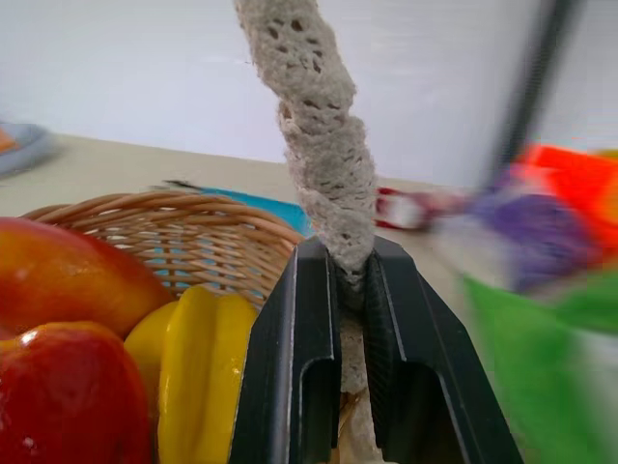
Operator: Give the depth of the point at (342, 136) relative to the camera.
(1) 0.106m
(2) 0.069m
(3) 0.162m
(4) 0.045m
Robot: 2
Operator: The point at (284, 124) vs the point at (149, 324): is the first one nearer the camera?
(1) No
(2) Yes
Robot: 2
Operator: Distance, the point at (327, 291) to the point at (149, 324)?
(1) 0.135m
(2) 0.083m
Robot: 1
Operator: What is the Euclidean distance between the point at (342, 136) and the point at (77, 243)?
(1) 0.161m
(2) 0.083m
Robot: 1
Operator: Looking at this photo, what's the depth of the point at (77, 243)?
(1) 0.180m
(2) 1.133m
(3) 0.332m
(4) 0.614m
Robot: 1
